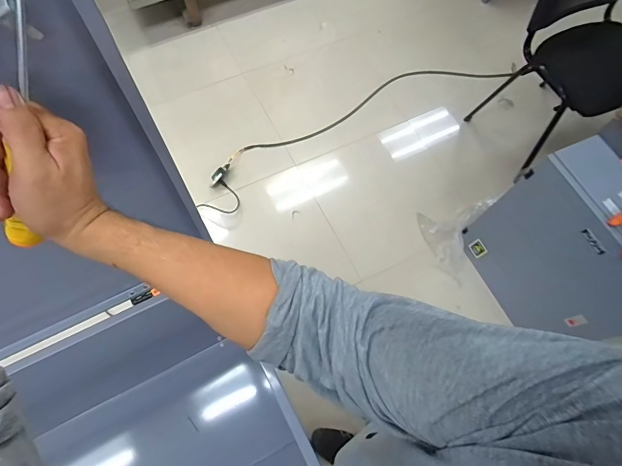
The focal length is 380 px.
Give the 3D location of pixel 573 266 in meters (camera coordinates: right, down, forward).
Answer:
(0.766, 0.099, 1.151)

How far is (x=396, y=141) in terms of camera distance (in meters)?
1.867

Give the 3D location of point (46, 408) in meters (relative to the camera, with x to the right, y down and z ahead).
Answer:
(-1.174, 0.777, 1.621)

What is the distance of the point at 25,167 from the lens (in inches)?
9.94

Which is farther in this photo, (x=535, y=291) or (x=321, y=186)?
(x=321, y=186)

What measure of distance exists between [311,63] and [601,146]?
1.319 metres

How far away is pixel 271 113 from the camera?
1914 millimetres

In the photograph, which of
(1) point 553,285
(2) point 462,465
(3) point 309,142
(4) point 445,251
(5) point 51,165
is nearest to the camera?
(2) point 462,465

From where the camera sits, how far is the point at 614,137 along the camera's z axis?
1410 millimetres

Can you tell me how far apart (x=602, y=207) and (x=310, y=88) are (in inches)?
54.24

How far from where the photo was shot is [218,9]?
188.5 centimetres

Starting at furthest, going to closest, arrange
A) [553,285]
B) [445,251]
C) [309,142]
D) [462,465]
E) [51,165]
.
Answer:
1. [309,142]
2. [445,251]
3. [553,285]
4. [51,165]
5. [462,465]

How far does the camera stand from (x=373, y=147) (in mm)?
1865

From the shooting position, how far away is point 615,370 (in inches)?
7.93

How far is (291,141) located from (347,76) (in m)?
0.492

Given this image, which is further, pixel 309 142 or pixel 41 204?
pixel 309 142

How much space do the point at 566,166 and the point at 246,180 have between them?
1.123m

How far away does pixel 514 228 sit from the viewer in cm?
131.9

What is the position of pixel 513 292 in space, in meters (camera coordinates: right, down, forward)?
(0.742, 0.220, 1.441)

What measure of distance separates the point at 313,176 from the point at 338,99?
551 millimetres

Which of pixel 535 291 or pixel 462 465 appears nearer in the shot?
pixel 462 465

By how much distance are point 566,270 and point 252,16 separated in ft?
5.893

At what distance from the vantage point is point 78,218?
0.288m
